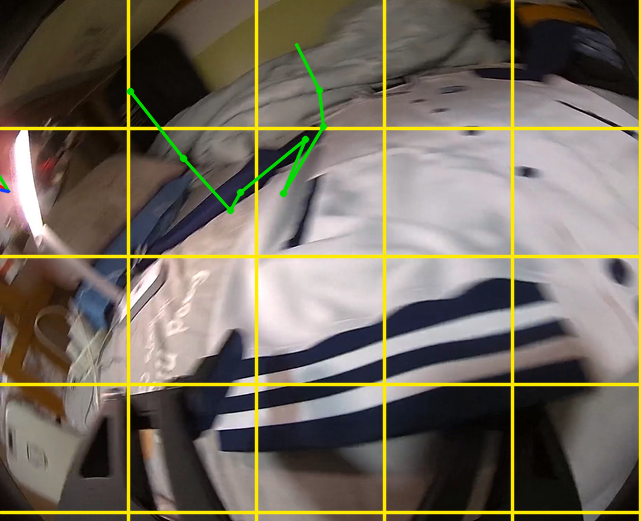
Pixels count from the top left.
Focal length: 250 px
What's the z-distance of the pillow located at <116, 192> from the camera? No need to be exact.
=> about 56 cm
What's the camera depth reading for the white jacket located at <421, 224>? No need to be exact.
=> about 15 cm
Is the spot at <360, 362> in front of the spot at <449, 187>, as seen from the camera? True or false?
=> true
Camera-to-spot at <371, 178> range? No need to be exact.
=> about 24 cm
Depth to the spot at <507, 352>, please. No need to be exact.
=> about 7 cm
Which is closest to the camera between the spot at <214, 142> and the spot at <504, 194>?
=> the spot at <504, 194>
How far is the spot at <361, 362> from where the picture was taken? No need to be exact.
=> about 11 cm
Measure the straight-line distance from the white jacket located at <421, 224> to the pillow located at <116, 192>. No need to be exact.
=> about 84 cm
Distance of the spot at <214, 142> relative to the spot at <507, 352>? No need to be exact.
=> about 83 cm
